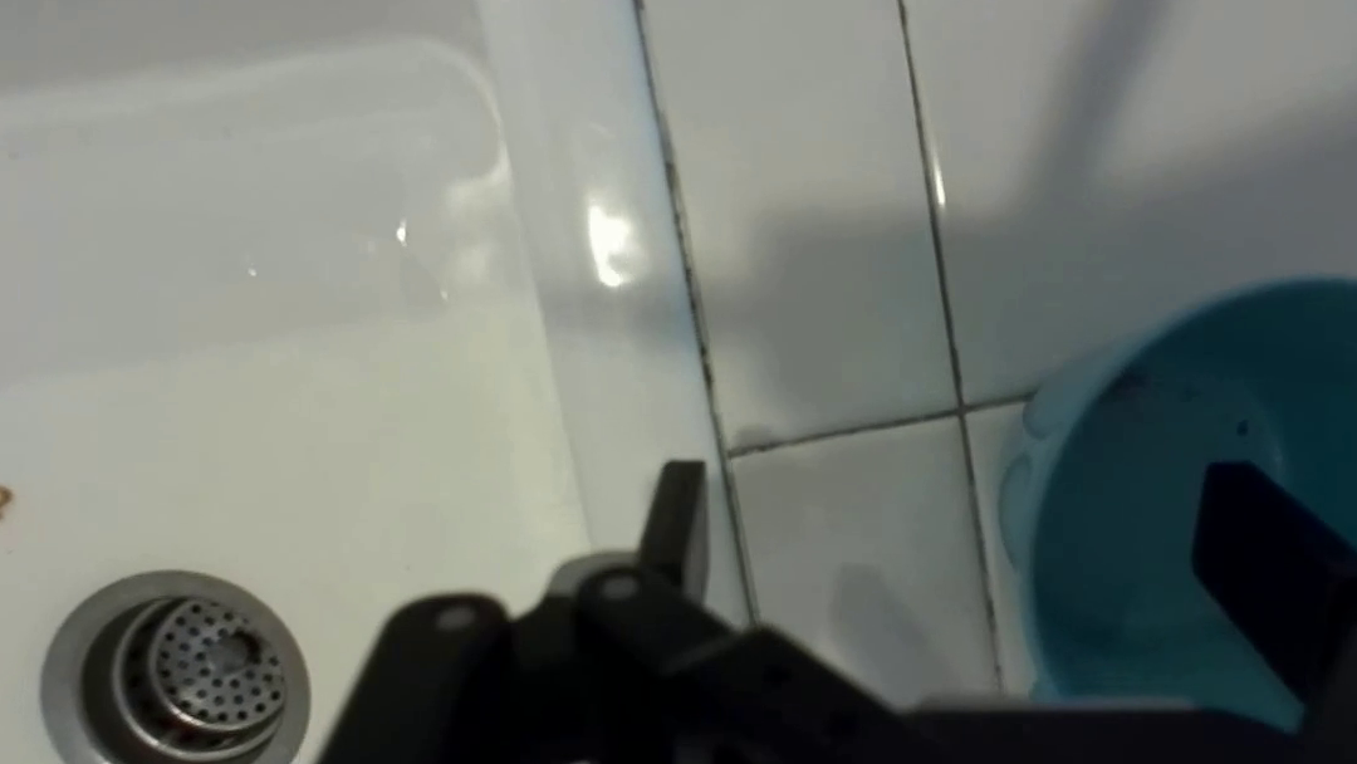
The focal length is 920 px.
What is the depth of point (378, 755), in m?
0.087
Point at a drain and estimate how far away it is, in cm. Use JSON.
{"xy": [175, 670], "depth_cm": 40.7}
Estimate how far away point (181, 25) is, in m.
0.366
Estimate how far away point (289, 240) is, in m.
0.382
